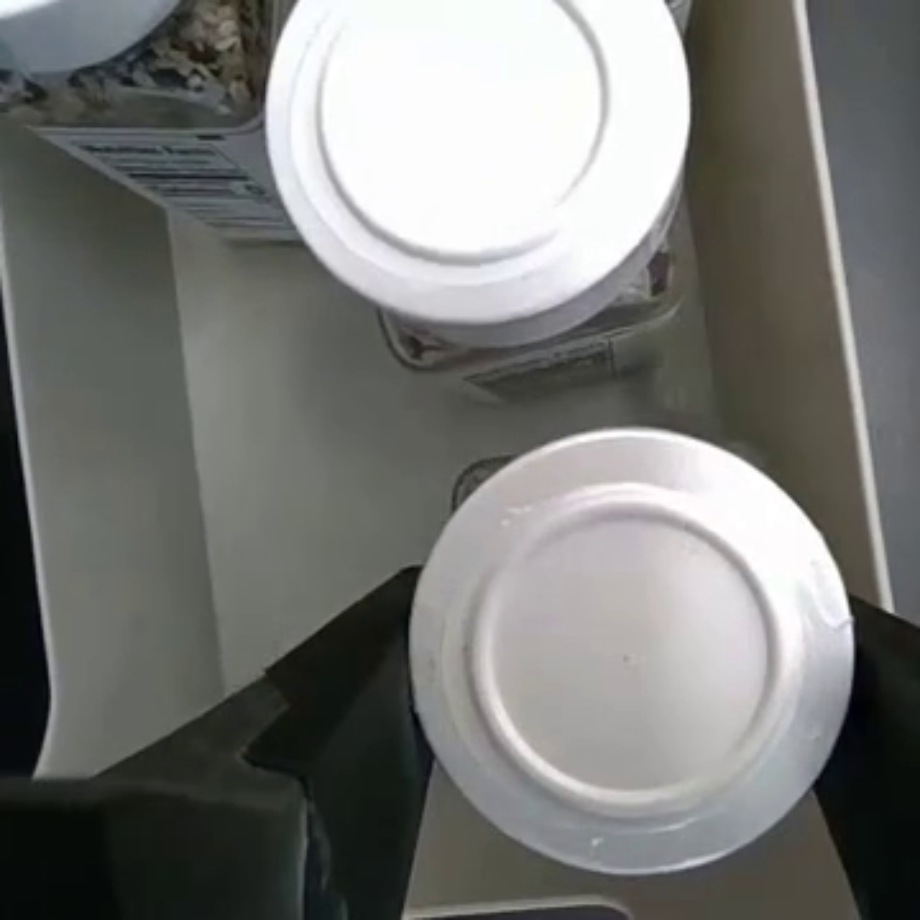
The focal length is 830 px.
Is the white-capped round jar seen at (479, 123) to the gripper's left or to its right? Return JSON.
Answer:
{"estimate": "left"}
